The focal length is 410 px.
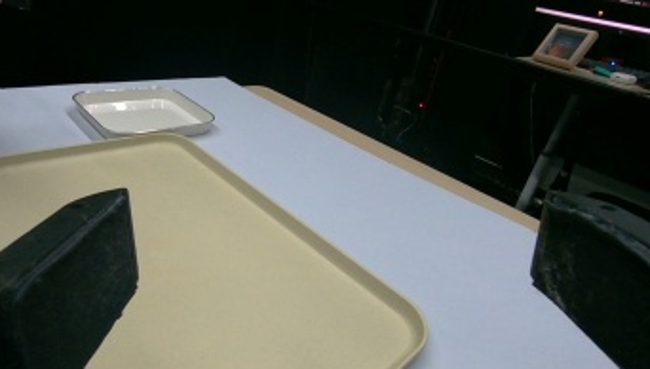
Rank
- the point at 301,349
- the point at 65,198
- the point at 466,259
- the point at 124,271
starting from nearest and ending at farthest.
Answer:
the point at 124,271 < the point at 301,349 < the point at 65,198 < the point at 466,259

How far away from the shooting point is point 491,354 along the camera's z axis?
1.010 ft

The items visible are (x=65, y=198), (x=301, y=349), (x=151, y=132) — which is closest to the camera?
(x=301, y=349)

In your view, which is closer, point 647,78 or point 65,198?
point 65,198

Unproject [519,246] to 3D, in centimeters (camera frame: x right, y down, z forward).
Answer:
(20.6, 6.5, 45.3)

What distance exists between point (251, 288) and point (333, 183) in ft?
0.691

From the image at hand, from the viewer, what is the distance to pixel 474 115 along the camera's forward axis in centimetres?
196.8

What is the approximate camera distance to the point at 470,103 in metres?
1.961

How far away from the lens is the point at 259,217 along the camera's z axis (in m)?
0.393

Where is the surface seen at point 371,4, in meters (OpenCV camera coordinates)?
(0.216, -0.842, 1.935)

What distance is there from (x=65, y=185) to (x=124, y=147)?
3.81 inches

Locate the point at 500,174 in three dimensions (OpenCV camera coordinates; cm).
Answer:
(82.3, -5.0, 199.6)

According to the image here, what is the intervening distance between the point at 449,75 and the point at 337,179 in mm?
1640

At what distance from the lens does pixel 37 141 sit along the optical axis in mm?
435

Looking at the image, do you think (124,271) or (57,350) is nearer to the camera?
(57,350)

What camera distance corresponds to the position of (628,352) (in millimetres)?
69

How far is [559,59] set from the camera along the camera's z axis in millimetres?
1228

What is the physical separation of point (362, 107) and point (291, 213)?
1.872m

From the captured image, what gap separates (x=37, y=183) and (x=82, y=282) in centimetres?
37.4

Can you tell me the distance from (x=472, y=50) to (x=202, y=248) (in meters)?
1.171

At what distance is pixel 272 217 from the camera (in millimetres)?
397

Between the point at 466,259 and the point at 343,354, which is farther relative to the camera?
the point at 466,259

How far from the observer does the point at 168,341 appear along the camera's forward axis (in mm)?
254
